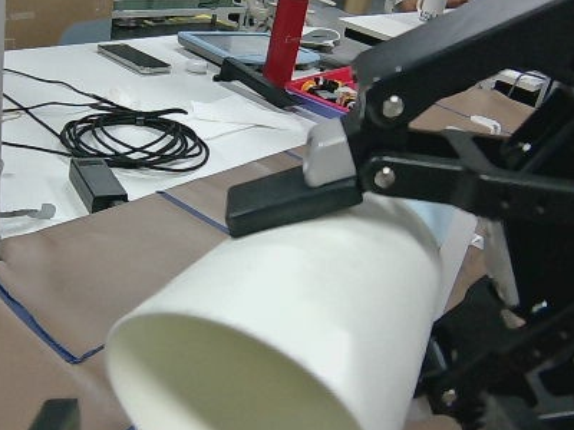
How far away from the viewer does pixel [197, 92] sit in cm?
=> Somewhere near 128 cm.
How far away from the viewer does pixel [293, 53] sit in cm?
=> Somewhere near 136 cm.
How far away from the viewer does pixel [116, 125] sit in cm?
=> Somewhere near 105 cm.
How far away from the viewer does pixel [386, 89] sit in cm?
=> Somewhere near 18 cm.
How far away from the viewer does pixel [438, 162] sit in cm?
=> Somewhere near 19 cm.
